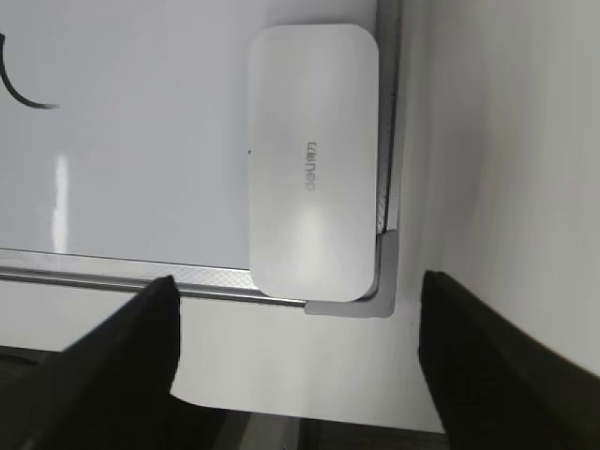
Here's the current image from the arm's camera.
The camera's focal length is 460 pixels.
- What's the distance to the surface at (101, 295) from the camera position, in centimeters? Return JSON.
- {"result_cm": 26.7}
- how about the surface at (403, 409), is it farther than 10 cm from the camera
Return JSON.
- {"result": true}
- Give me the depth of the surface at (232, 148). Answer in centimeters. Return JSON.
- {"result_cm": 24.9}
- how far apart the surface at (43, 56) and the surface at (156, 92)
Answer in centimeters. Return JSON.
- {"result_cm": 6.9}
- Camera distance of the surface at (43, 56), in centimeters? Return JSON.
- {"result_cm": 26.0}
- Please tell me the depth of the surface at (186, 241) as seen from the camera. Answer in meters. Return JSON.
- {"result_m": 0.257}
